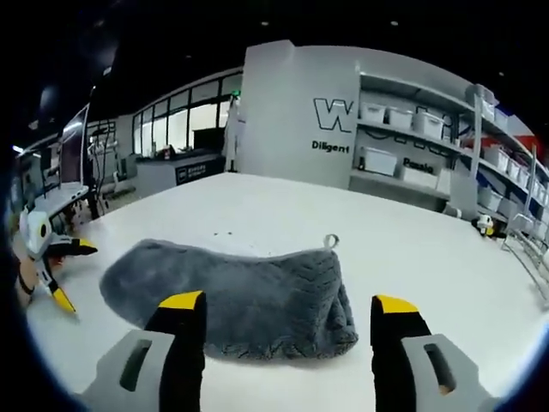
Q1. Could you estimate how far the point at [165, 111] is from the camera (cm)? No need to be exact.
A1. 353 centimeters.

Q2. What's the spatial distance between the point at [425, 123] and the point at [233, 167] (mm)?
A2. 2577 millimeters.

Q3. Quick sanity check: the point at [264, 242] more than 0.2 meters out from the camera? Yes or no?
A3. Yes.

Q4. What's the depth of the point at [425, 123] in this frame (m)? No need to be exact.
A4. 1.25 meters.

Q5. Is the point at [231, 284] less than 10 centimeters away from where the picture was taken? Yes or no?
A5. No.

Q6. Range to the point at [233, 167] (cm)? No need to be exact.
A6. 258 centimeters.

